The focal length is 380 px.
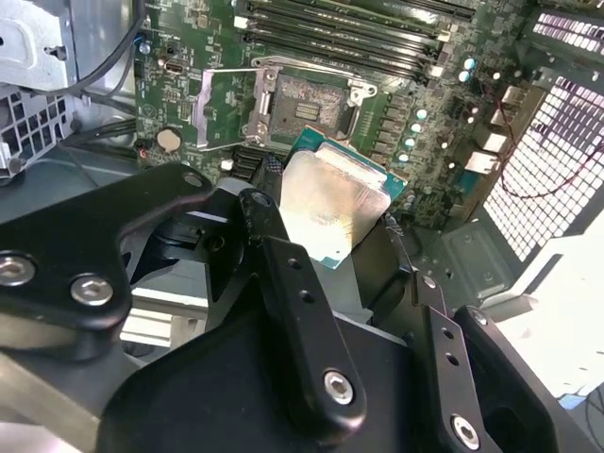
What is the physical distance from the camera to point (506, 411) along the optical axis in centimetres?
9.0

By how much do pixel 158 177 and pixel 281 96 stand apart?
0.229m

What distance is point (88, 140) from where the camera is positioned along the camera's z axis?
34.3cm

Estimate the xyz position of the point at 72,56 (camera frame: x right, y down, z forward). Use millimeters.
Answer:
(-140, -103, 227)

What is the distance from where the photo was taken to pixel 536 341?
261 millimetres

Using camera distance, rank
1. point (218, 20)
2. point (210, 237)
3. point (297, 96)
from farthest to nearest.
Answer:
point (297, 96) → point (218, 20) → point (210, 237)

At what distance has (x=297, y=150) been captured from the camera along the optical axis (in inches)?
5.20

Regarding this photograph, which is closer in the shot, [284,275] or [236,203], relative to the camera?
[284,275]

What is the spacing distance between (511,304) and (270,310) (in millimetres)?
231

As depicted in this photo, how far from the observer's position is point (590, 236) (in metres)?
0.202

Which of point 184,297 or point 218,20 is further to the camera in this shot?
point 218,20

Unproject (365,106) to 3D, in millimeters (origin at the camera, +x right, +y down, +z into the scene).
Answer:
(54, -99, 311)

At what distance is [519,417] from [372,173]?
8.6 cm

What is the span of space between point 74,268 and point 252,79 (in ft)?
0.884

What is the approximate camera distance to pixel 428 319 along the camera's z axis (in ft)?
0.310

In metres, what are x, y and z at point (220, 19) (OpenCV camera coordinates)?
(-0.059, -0.153, 0.276)

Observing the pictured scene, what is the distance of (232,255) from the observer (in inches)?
4.19

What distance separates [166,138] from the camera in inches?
12.81

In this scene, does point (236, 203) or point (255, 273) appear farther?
point (236, 203)

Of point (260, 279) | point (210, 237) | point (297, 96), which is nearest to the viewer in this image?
point (260, 279)

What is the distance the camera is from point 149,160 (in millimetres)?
344

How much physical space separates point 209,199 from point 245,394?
0.060 meters

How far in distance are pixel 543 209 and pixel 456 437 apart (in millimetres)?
237
